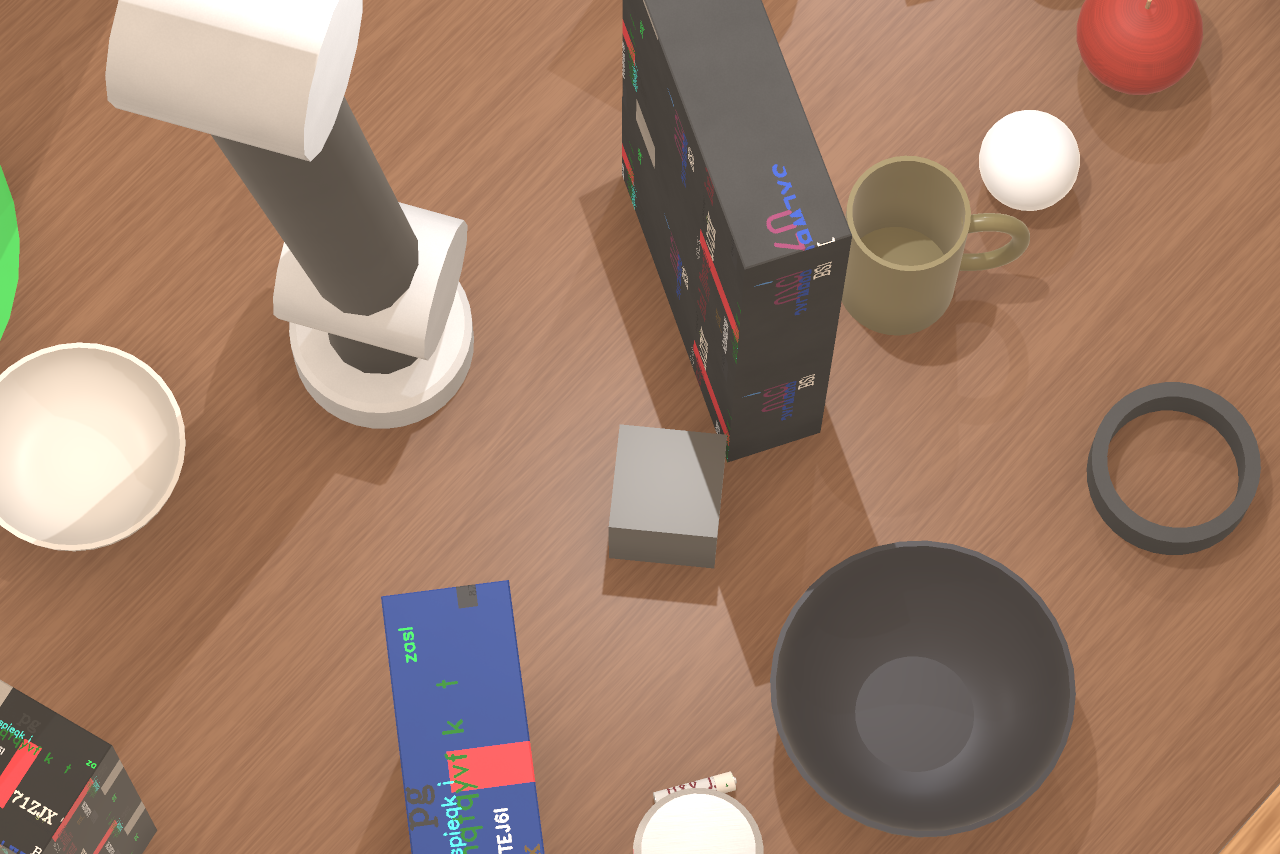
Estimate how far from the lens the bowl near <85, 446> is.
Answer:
2.09m
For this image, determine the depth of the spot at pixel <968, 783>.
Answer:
2.03m
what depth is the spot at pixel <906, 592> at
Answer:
2.04m
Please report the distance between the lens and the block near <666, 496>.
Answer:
2.03m
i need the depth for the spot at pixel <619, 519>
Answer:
2.02m
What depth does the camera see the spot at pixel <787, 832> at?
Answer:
2.03m
